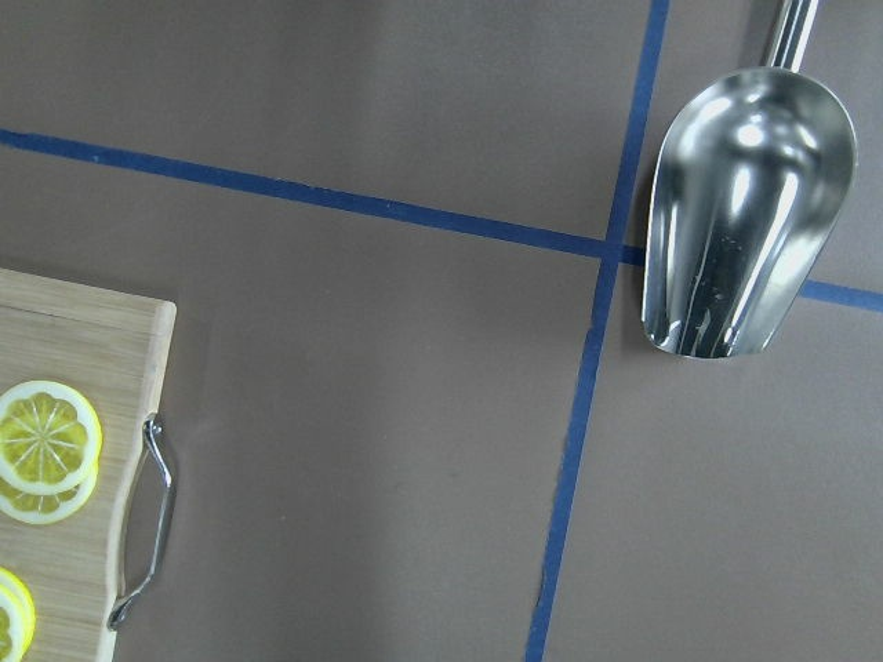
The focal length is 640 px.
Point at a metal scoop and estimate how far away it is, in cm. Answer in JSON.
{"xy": [738, 222], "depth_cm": 32.4}
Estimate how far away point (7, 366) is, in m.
0.335
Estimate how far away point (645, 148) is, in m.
0.353
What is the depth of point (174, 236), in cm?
35.2
